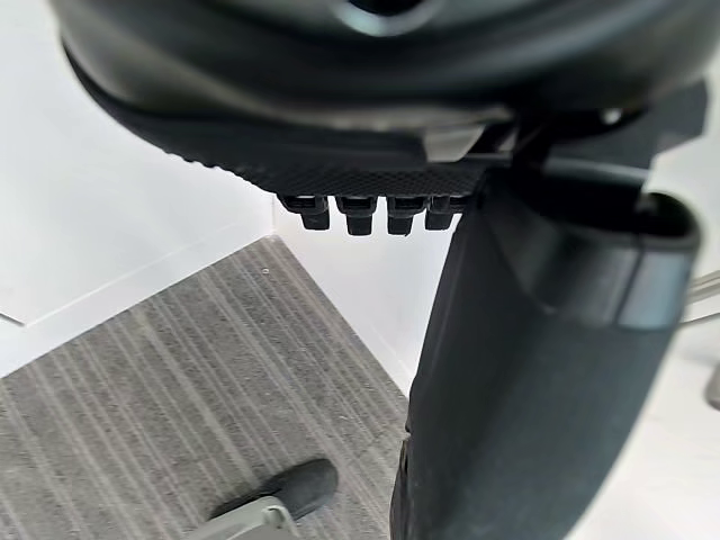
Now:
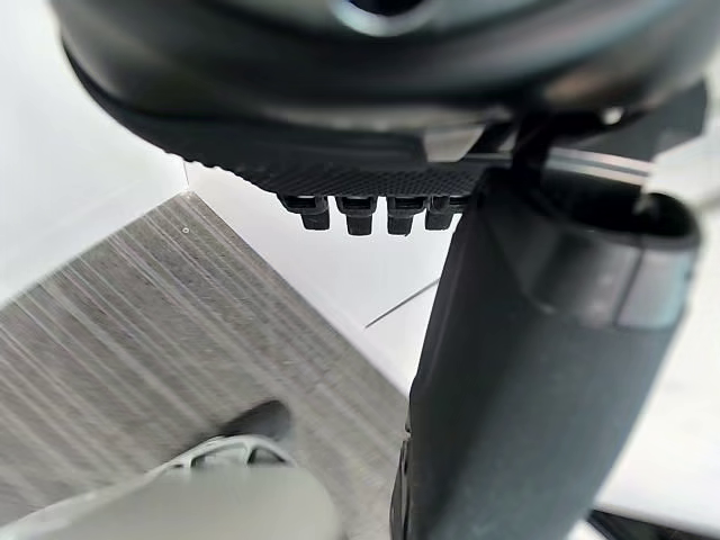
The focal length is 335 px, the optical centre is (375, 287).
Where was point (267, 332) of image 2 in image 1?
[326, 381]
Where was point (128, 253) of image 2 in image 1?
[212, 289]
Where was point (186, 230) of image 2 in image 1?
[265, 270]
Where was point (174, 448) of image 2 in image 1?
[214, 494]
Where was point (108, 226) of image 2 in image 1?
[197, 262]
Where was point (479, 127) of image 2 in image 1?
on the gripper
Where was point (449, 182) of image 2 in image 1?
on the gripper
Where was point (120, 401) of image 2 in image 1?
[177, 435]
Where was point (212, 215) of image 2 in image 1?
[289, 258]
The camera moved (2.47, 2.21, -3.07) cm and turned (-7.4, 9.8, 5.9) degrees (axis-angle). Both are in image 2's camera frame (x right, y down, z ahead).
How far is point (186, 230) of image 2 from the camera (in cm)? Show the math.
Same point in image 1: (265, 270)
Lens distortion: small
Without the rotation = (265, 270) rotated by (7.4, -9.8, -5.9) degrees = (191, 239)
Parallax in y = 239 − 230 = 9 px, too small to triangulate
Depth ≈ 62.5 cm
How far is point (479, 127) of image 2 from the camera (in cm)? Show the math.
Same point in image 1: it moves with the camera, so can't triangulate
Depth ≈ 5.2 cm
